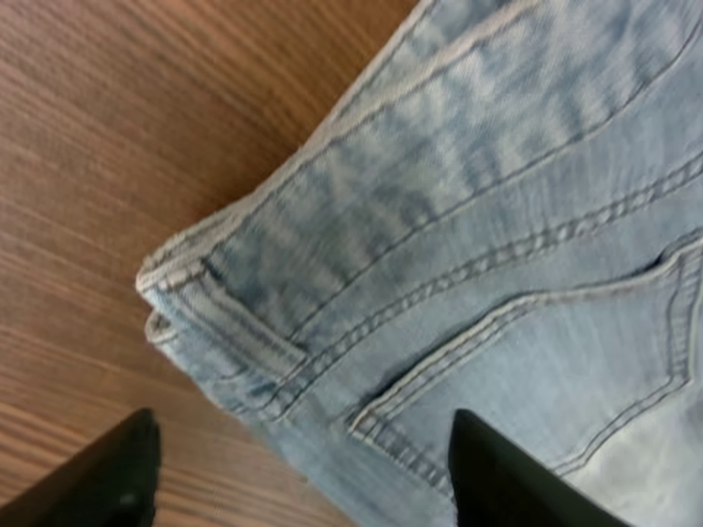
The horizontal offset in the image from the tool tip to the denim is 5.6 centimeters to the right.
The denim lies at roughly 13.8 centimeters from the camera.
